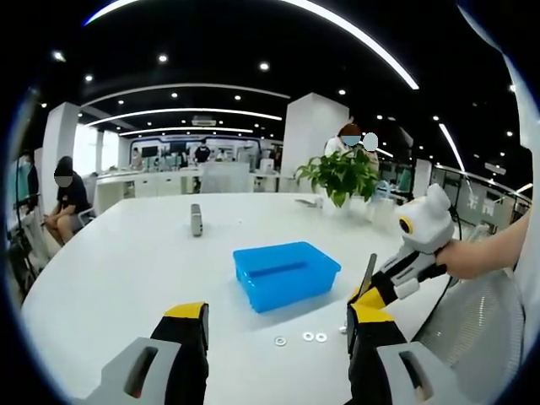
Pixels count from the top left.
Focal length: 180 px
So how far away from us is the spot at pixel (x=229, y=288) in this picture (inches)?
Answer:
Its depth is about 11.5 inches.
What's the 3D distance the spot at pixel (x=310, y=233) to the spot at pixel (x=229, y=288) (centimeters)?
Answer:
Looks like 36.7 centimeters.
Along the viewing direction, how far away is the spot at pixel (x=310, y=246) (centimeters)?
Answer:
It's about 37.5 centimeters away.
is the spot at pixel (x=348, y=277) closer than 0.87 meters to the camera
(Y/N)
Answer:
Y
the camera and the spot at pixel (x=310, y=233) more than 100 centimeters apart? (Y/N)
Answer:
N
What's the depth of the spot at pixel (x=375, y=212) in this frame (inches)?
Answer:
Close to 25.8 inches.
